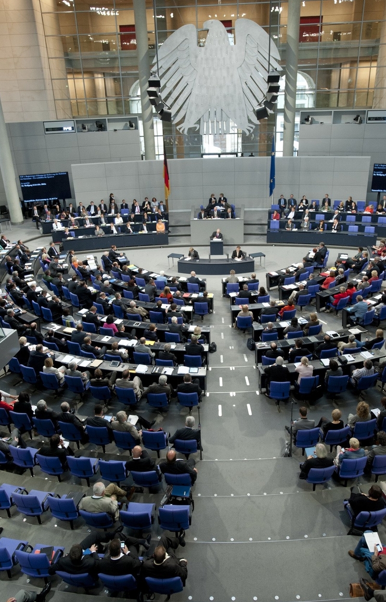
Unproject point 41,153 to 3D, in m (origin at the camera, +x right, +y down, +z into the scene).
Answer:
(-8.75, -8.46, 27.84)

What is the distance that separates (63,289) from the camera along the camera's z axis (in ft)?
53.4

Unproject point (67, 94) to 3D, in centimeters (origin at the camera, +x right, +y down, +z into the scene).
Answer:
(-746, -1228, 2891)

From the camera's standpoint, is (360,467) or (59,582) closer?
(59,582)

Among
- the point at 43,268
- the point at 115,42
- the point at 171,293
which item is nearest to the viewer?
the point at 171,293

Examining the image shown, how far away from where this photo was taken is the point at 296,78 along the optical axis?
2608 centimetres

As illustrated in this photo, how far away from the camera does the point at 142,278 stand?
16980mm

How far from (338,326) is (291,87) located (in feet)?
55.7

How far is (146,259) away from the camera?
70.7 ft

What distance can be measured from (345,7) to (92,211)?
17944 millimetres

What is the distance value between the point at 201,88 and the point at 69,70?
11.2 metres

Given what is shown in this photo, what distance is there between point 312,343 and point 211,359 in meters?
2.70

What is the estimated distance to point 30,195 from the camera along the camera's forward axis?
88.6 ft

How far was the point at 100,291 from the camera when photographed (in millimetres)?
15564

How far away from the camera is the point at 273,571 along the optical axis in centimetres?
620

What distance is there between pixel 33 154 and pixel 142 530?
2543cm

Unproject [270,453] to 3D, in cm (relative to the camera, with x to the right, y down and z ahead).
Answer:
(144, 284, 872)

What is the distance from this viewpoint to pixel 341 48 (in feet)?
89.2

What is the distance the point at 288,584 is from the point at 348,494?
2088 mm

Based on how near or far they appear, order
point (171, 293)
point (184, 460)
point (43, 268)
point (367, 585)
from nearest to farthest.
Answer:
1. point (367, 585)
2. point (184, 460)
3. point (171, 293)
4. point (43, 268)

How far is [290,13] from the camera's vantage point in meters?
24.7

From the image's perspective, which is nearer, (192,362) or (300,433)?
(300,433)

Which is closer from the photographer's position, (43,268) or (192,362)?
(192,362)
